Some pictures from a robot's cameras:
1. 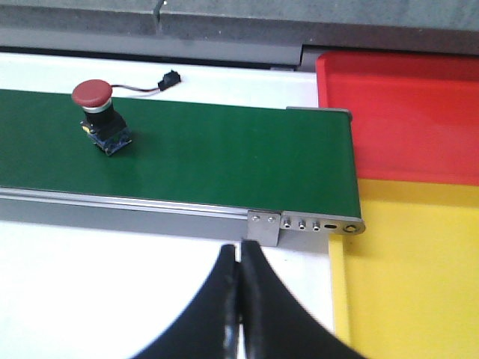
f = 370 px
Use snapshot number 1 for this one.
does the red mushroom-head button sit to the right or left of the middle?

left

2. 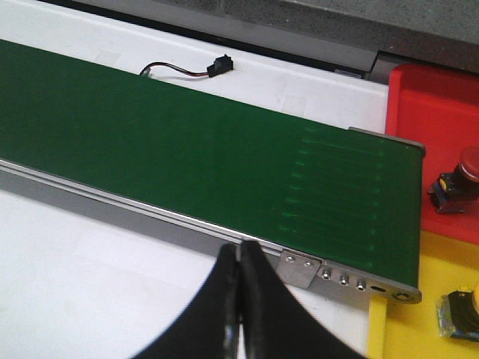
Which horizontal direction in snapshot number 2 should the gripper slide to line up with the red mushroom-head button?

right

